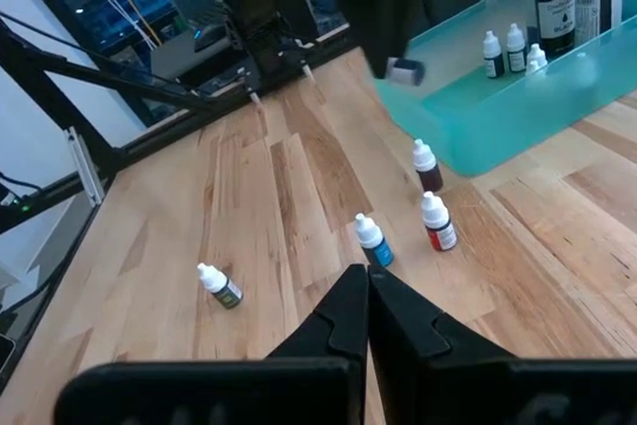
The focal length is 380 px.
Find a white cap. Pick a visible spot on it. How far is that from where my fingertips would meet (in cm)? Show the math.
Where the fingertips would meet: at (370, 278), depth ≈ 10.9 cm
White cap: at (435, 213), depth ≈ 26.1 cm
Forward = object depth − fingertip depth = 26.1 − 10.9 = 15.2 cm
Right of the fingertips ≈ 5.9 cm
Down from the fingertips ≈ -1.9 cm
Straight-line distance = √(forward² + right² + down²) = √(15.2² + 5.9² + (-1.9)²) = 16.4 cm
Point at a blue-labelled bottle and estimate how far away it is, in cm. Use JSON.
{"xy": [372, 241], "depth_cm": 27.4}
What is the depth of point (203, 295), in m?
0.356
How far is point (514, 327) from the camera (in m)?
0.219
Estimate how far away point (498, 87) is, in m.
0.407
